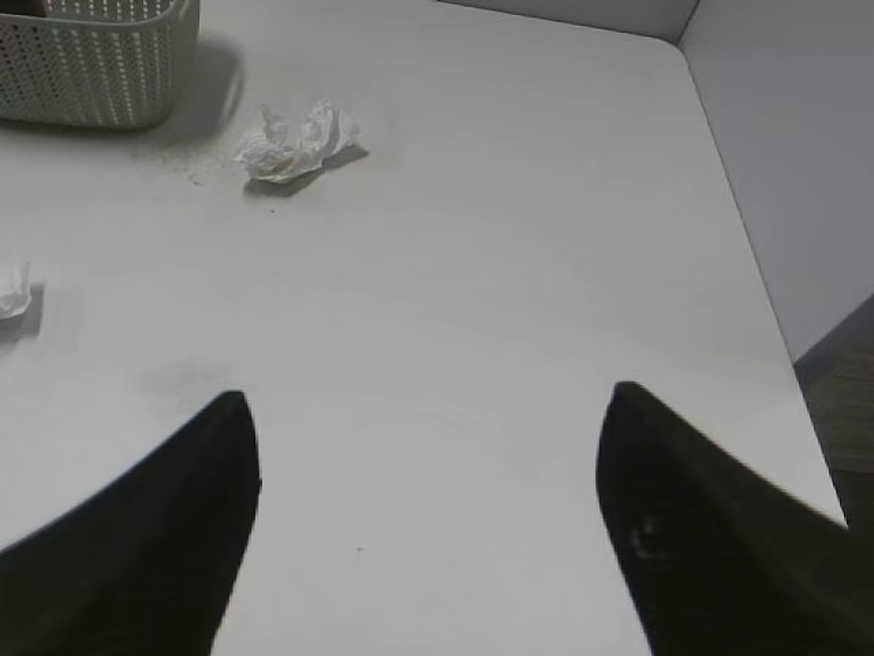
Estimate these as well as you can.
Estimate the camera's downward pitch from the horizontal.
54°.

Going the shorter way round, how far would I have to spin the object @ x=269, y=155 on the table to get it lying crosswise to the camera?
49°.

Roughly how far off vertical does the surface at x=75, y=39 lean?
3°.

